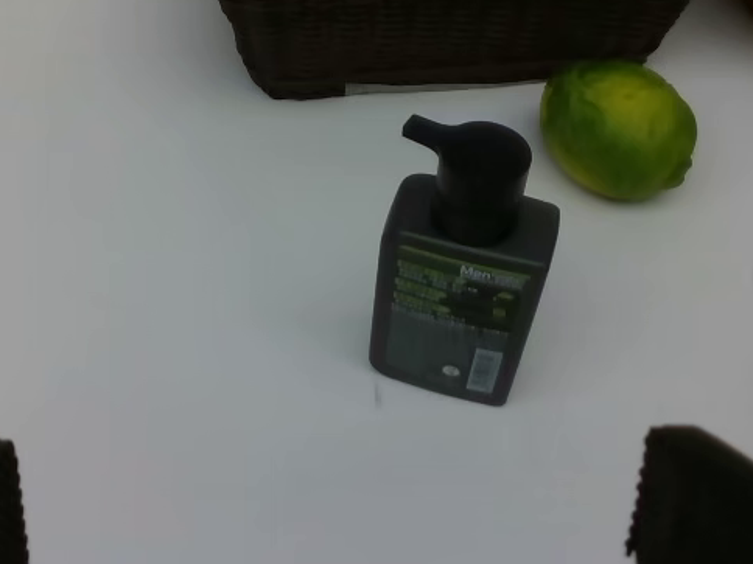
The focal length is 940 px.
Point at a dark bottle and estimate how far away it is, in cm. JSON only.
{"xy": [469, 246], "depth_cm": 34.7}
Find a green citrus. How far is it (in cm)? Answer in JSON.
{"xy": [621, 129], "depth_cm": 46.0}
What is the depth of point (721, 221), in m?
0.484
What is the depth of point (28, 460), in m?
0.394
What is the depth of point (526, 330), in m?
0.370
